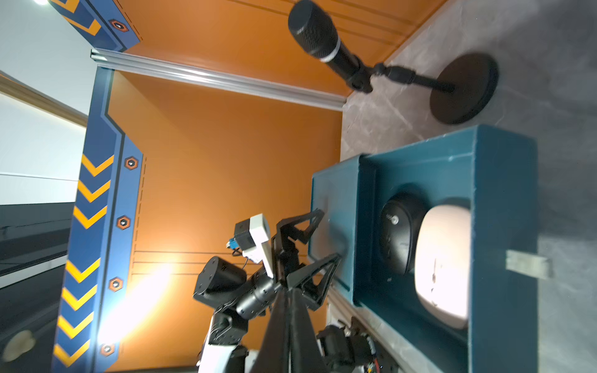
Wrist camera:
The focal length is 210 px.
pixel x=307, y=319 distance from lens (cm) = 7.5
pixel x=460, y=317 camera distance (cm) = 19.0
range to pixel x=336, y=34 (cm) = 26.5
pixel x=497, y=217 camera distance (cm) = 15.3
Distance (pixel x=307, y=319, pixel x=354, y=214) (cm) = 23.2
